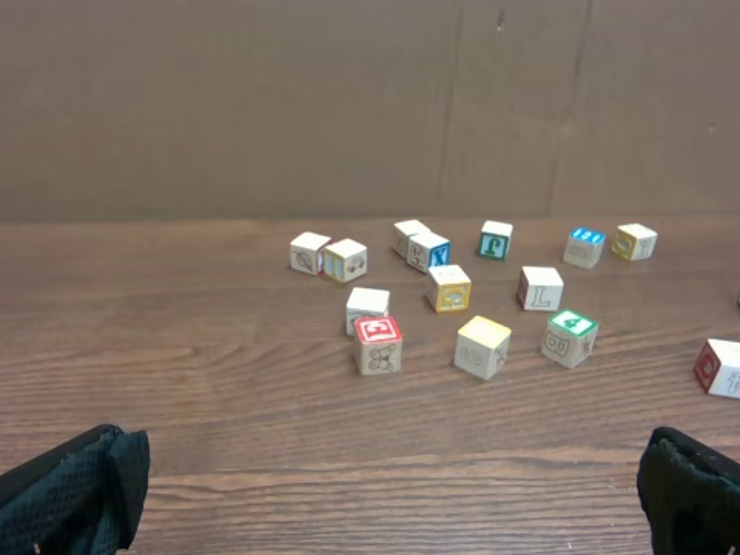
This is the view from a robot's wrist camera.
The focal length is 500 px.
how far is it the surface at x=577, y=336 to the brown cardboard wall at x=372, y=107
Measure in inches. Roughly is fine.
As the crow flies, the surface at x=577, y=336 to the brown cardboard wall at x=372, y=107 is 14 inches.
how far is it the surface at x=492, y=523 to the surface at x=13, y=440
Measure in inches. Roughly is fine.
As the crow flies, the surface at x=492, y=523 to the surface at x=13, y=440 is 11 inches.
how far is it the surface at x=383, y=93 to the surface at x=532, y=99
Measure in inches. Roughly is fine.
As the crow flies, the surface at x=383, y=93 to the surface at x=532, y=99 is 7 inches.
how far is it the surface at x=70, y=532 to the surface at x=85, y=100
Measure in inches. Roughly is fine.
As the crow flies, the surface at x=70, y=532 to the surface at x=85, y=100 is 23 inches.
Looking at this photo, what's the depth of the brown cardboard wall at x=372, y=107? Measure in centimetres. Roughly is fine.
In this image, the depth of the brown cardboard wall at x=372, y=107 is roughly 57 centimetres.
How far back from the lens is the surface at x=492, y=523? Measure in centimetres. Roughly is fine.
The surface at x=492, y=523 has a depth from the camera of 27 centimetres.
